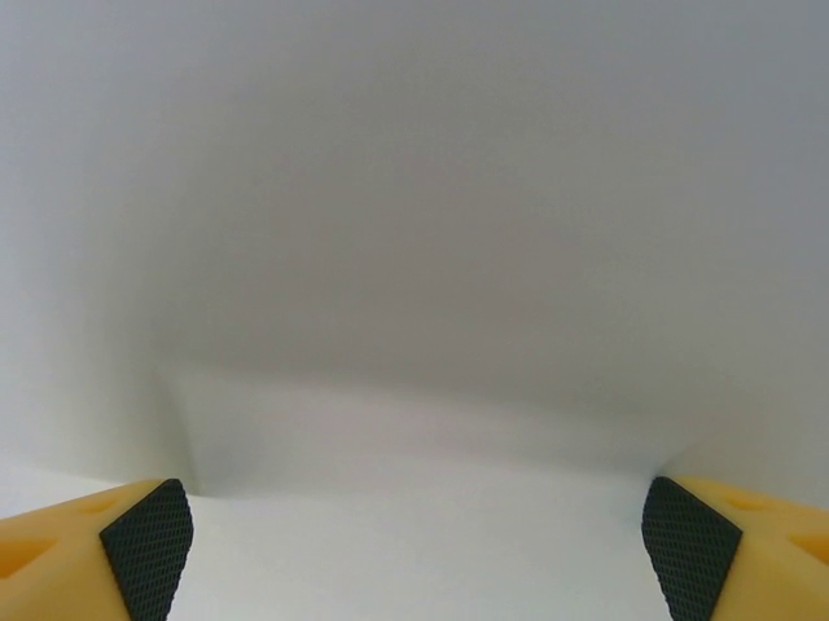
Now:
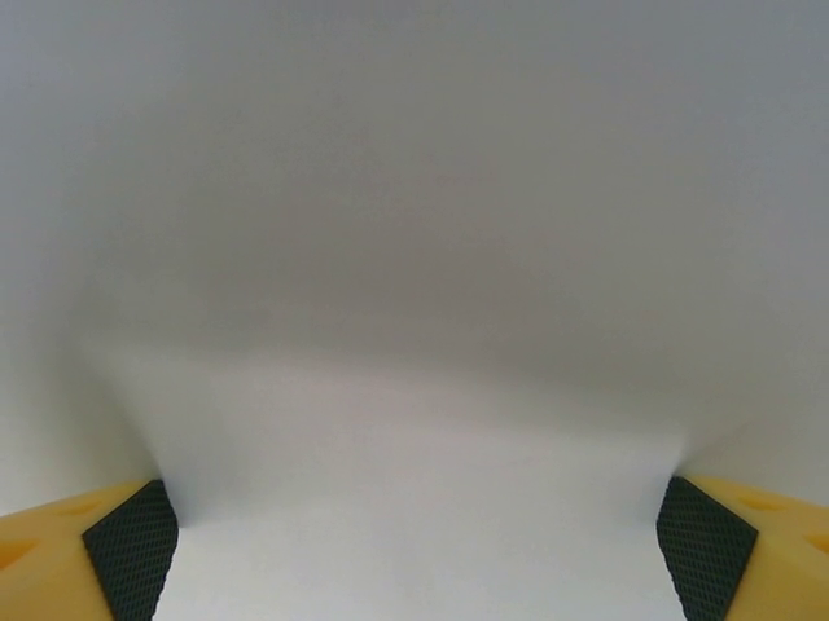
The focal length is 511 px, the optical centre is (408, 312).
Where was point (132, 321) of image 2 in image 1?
[55, 347]
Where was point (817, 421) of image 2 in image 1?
[659, 437]
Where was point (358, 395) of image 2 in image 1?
[239, 411]
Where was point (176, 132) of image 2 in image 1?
[76, 196]
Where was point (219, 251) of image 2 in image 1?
[116, 288]
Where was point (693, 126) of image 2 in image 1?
[473, 175]
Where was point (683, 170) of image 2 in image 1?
[474, 211]
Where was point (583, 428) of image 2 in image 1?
[441, 444]
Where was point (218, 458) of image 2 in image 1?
[131, 470]
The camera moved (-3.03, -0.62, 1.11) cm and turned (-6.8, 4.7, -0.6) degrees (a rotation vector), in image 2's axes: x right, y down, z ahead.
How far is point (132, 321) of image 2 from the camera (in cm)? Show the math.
Same point in image 1: (55, 347)
Lens distortion: small
Corrected for the turn = (55, 347) rotated by (6.8, -4.7, 0.6) degrees = (-11, 282)
Disparity in x = -11 - 132 = -143 px
Pixels from centre = -11 - 408 = -419 px
Depth = (focal length * move right - pixels from centre * move ahead) / disparity = (511 * (-3.03) - (-419) * 1.11) / (-143) = (-1548.33 - (-465.09)) / (-143) = -1083.24 / (-143) = 7.6 cm
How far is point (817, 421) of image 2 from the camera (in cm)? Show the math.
Same point in image 1: (659, 437)
Lens distortion: small
Corrected for the turn = (659, 437) rotated by (6.8, -4.7, 0.6) degrees = (603, 373)
Disparity in x = 603 - 817 = -214 px
Pixels from centre = 603 - 408 = 195 px
Depth = (focal length * move right - pixels from centre * move ahead) / disparity = (511 * (-3.03) - 195 * 1.11) / (-214) = (-1548.33 - 216.45) / (-214) = -1764.78 / (-214) = 8.2 cm
